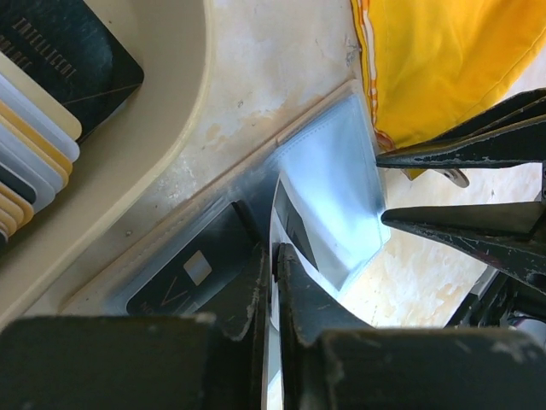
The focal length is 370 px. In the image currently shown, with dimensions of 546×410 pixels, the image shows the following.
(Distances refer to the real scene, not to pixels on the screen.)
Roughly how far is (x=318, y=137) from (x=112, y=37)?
3.63 inches

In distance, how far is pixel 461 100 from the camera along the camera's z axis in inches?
8.12

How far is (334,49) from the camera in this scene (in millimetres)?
167

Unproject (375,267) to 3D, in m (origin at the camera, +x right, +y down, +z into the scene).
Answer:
(0.065, 0.040, 0.233)

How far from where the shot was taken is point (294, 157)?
0.16m

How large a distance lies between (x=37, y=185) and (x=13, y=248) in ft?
0.06

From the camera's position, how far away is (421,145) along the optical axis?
0.18 metres

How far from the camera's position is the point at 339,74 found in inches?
6.78

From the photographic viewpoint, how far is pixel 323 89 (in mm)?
168

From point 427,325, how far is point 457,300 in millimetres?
58

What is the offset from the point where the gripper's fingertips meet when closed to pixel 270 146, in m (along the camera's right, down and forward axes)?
(-0.002, -0.044, 0.005)

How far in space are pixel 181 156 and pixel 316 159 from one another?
0.203 ft

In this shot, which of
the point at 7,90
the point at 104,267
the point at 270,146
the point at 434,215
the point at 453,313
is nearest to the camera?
the point at 7,90

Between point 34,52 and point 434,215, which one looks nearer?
point 34,52

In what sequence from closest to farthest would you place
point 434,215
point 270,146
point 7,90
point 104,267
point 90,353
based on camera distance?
point 90,353
point 7,90
point 104,267
point 270,146
point 434,215

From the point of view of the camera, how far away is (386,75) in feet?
0.61

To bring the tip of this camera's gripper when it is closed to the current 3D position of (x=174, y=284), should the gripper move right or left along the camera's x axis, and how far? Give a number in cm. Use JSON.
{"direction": "left", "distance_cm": 3.4}

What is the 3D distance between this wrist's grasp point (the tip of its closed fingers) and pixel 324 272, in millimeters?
46

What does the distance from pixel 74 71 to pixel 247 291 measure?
70mm

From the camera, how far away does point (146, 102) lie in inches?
3.81

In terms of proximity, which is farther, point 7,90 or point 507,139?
point 507,139

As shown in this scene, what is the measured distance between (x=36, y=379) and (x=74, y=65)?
0.08 meters

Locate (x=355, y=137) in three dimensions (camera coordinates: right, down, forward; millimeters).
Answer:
(39, -32, 175)

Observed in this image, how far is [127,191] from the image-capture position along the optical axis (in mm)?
76

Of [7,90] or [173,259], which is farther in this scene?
[173,259]

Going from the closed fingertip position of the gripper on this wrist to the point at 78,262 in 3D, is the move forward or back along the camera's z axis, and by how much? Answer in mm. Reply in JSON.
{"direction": "back", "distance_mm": 34}

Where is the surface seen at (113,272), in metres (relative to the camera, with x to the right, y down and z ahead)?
(-0.053, 0.022, 0.121)
